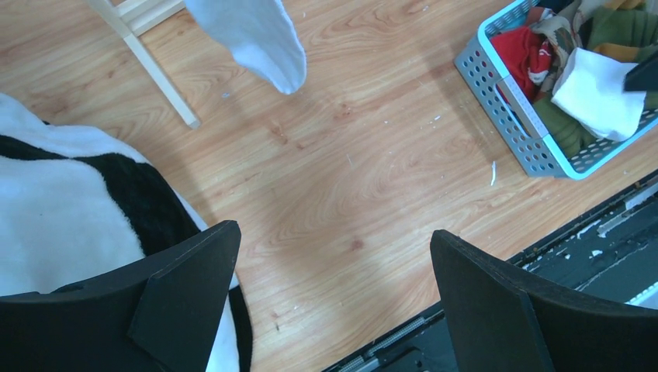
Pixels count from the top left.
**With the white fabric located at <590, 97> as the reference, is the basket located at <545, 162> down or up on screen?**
Down.

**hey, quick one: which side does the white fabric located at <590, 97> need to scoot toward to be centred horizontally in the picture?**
Left.

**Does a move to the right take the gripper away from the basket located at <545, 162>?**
No.

